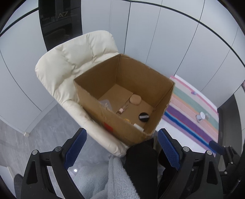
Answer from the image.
Estimate how far from the lens point (128, 49) is. In cm, please. Roughly is fine.
About 136 cm.
Depth estimate for the open cardboard box @ (160, 97), please. In cm, please. Roughly is fine.
I'd estimate 45 cm.
Can you tell how far the black round lid @ (143, 117) is from the camera (cm)? Roughly is fine.
Roughly 47 cm from the viewpoint.
For the log: distance between the black round lid @ (143, 117) and the open cardboard box @ (160, 97) (cm)? Roughly is fine.
13 cm
